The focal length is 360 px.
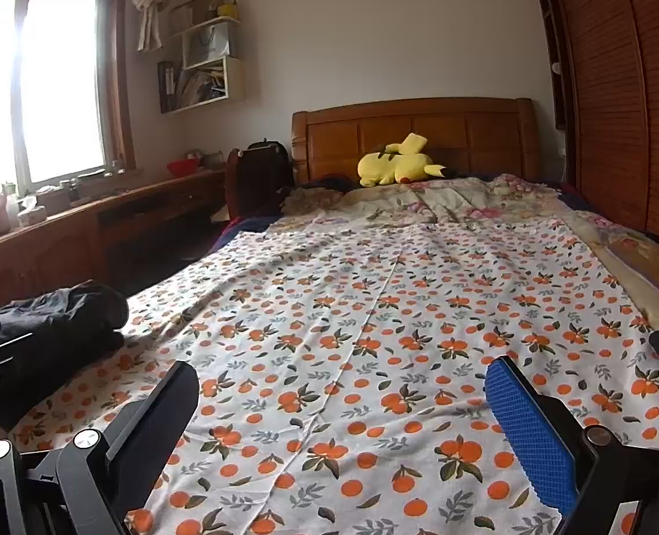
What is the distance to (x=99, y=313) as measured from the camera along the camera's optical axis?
0.573 meters

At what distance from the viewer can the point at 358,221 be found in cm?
137.3

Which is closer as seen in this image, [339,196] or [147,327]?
[147,327]

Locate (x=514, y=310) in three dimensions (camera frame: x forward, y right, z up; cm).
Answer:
(57.8, 33.1, -7.9)

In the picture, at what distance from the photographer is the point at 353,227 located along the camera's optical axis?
1.291 m

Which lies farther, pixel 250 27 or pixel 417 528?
pixel 250 27

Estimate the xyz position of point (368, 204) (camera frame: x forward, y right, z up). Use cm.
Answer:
(162.1, 17.9, 28.7)

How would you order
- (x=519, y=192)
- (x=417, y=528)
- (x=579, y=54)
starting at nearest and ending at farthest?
1. (x=417, y=528)
2. (x=579, y=54)
3. (x=519, y=192)

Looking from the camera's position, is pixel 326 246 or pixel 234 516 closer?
pixel 234 516

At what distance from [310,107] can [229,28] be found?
2.519 feet

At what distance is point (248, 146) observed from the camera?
2.240 meters

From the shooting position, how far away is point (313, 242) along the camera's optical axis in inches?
43.44

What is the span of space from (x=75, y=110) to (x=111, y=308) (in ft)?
5.334

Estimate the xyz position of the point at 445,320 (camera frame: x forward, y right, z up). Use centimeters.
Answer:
(58.7, 19.8, -9.2)

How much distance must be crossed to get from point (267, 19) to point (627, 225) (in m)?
2.298

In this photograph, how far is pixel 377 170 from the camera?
179.2cm

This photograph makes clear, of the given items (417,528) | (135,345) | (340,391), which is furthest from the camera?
(135,345)

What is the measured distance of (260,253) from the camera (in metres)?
1.143

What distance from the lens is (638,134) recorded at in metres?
0.718

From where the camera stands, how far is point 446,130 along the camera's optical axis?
1.802m

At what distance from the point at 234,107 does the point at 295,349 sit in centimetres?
209.4

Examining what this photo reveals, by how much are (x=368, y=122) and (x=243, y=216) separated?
92.0 centimetres

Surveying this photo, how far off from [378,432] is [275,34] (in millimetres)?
2355
